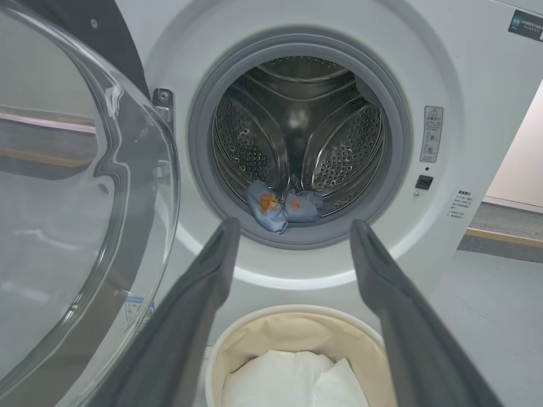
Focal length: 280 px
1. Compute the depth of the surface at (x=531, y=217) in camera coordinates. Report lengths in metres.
1.213
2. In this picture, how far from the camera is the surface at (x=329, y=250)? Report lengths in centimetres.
50.4
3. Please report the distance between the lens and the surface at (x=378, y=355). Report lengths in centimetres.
46.4
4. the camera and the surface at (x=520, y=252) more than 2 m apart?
No.
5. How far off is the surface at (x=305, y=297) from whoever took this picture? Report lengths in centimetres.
53.2
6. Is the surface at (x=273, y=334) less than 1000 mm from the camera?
Yes.
